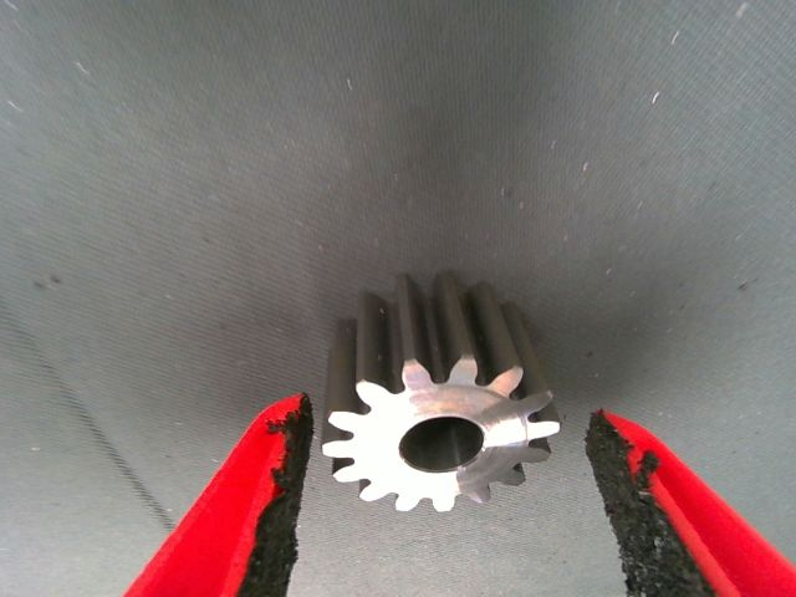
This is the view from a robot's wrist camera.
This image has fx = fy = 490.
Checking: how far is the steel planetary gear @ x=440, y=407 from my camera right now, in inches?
3.1 in
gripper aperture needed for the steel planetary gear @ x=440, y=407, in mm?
38 mm
